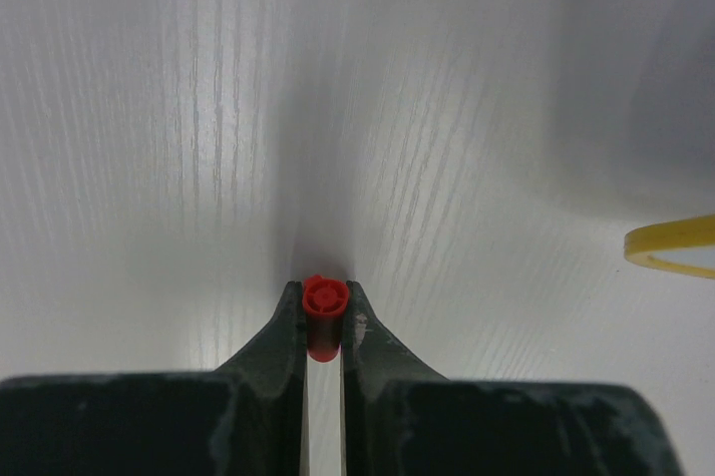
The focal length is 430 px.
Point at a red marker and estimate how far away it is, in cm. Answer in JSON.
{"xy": [327, 291], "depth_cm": 12.8}
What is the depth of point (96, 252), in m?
0.14
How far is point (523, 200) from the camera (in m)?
0.14
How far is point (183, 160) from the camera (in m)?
0.13
